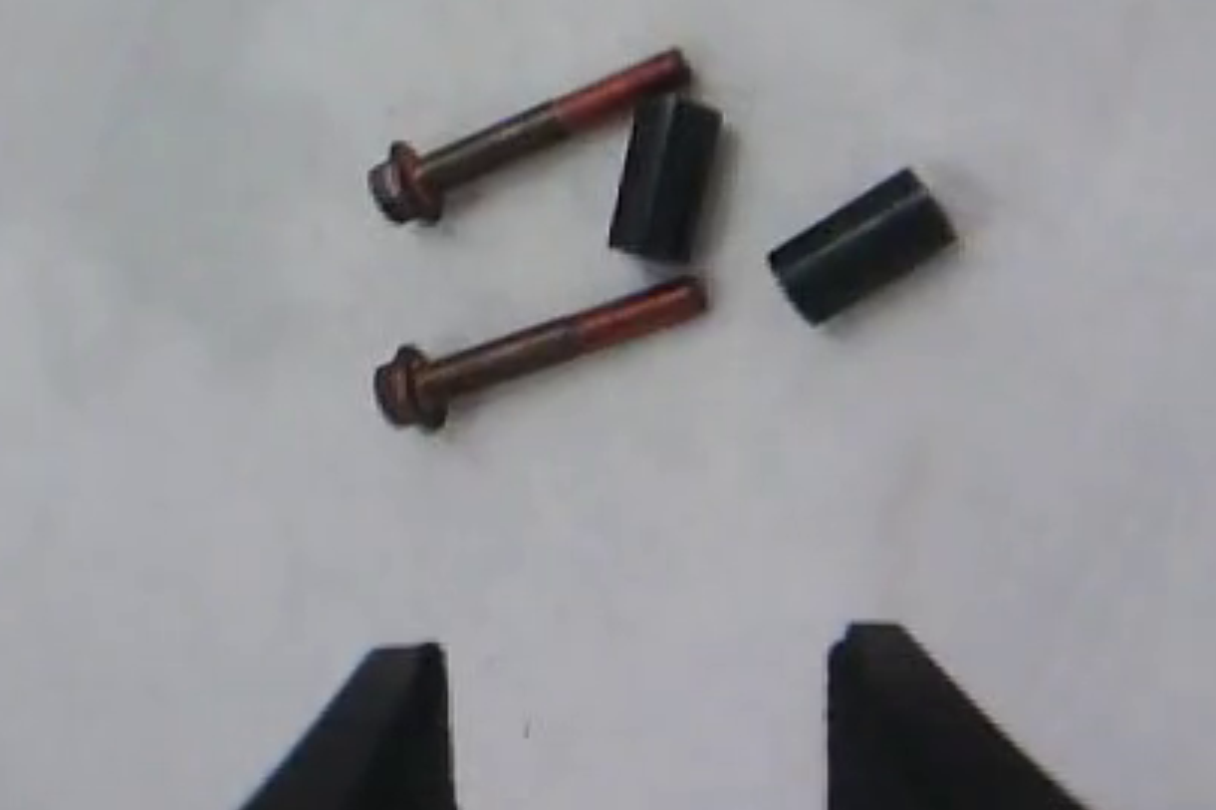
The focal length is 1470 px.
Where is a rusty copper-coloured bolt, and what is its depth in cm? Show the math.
Pixel: (410, 183)
Opposite edges: (376, 201), (675, 52)
Span in pixels = sqrt((675 - 376)**2 + (201 - 52)**2) = 334 px
Actual span ~ 7.2 cm
Depth = focal length * actual span / span in pixels = 1470 * 7.2 / 334 = 31.7 cm
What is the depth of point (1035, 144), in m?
0.29
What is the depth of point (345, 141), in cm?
34.1
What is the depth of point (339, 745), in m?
0.10
